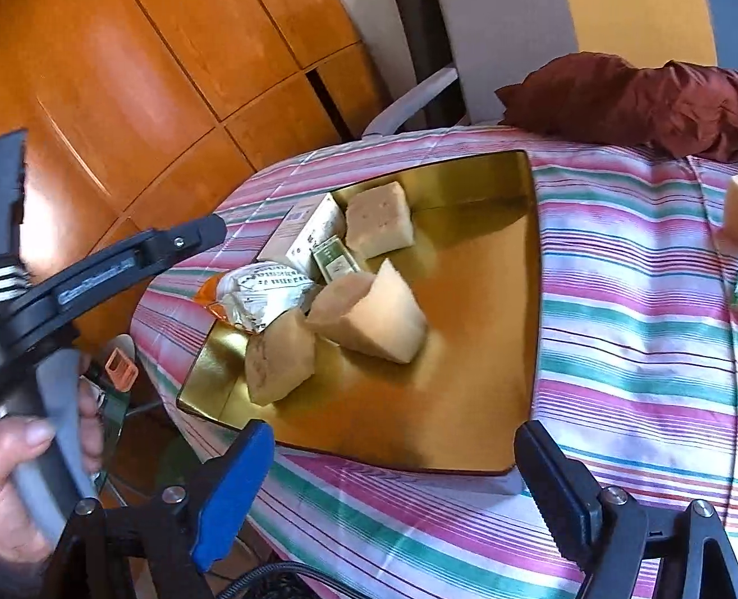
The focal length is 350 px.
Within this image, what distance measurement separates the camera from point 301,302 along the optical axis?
0.31 m

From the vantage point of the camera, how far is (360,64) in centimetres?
117.0

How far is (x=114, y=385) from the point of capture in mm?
469

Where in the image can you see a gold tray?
(530, 271)

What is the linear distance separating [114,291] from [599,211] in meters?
0.34

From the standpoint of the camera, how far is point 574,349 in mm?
186

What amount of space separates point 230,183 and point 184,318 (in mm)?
606

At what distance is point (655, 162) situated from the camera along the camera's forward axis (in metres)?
0.26

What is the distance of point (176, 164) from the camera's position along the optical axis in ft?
2.59

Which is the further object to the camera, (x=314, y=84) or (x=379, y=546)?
(x=314, y=84)

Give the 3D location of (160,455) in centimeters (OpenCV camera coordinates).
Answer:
(-59.2, 41.5, 76.4)

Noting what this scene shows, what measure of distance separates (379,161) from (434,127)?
71.4 cm

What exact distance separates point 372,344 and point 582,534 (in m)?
0.17

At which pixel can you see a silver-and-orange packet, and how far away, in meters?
(266,294), 0.273 meters

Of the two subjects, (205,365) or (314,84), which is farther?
(314,84)

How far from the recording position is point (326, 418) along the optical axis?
24.1 cm

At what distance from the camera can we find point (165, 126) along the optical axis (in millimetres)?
735

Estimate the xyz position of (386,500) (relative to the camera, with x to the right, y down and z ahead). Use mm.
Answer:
(9, 118, 178)

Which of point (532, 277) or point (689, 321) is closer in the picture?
point (689, 321)
